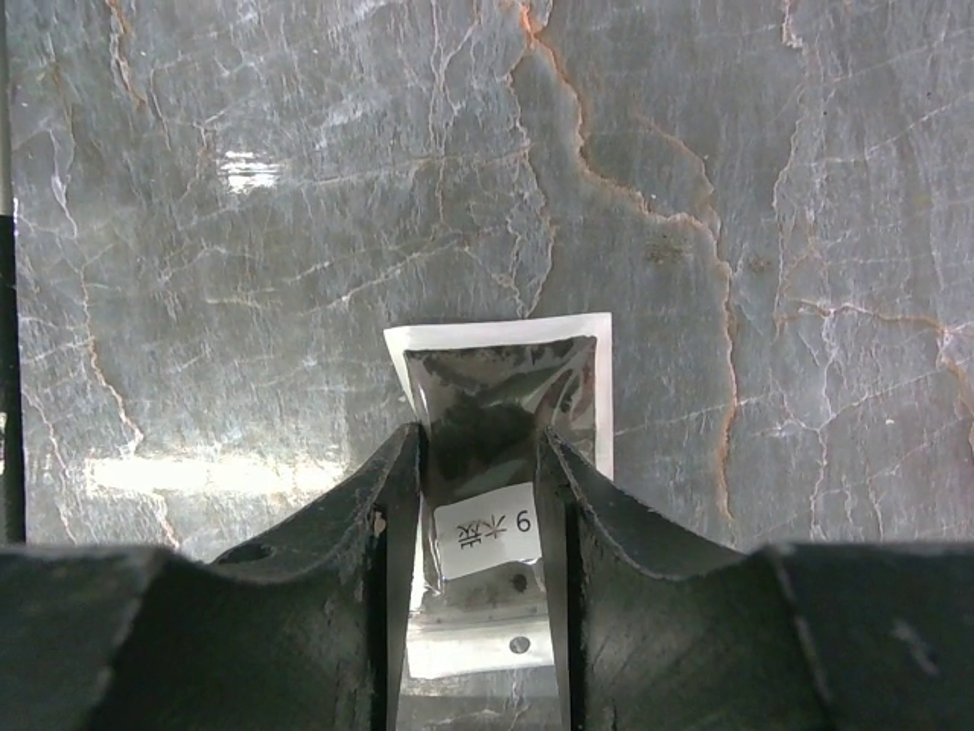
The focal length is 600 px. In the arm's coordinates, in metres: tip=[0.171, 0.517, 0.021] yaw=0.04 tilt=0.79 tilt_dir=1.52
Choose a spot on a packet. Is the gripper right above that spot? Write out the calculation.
Packet: at (484, 384)
Where the gripper would land: (474, 435)
Gap right in the picture: about 0.003 m
Gap up in the picture: about 0.013 m
Picture right, in the arm's axes = (cos(yaw), sin(yaw)) = (cos(0.04), sin(0.04)) = (0.999, 0.040)
Picture up, in the arm's axes = (-sin(yaw), cos(yaw)) = (-0.040, 0.999)
Move = gap right * picture right + gap up * picture up = 0.003 * (0.999, 0.040) + 0.013 * (-0.040, 0.999) = (0.002, 0.013) m
Target = tip + move = (0.171, 0.517) + (0.002, 0.013) = (0.173, 0.530) m
Length of the move = sqrt(0.002^2 + 0.013^2) = 0.013 m
Lined up (within 0.02 m)? 0.013 < 0.02, so yes
